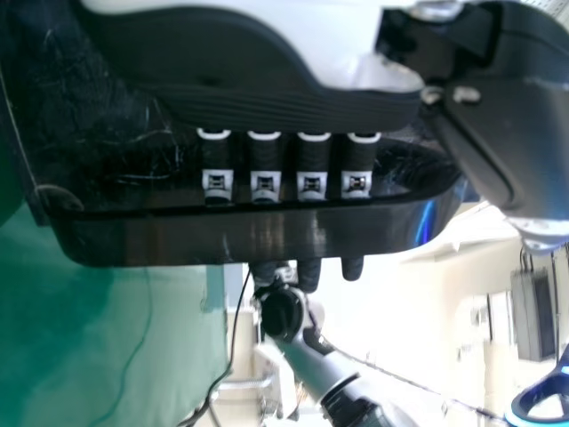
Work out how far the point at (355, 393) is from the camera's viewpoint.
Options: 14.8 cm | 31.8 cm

31.8 cm

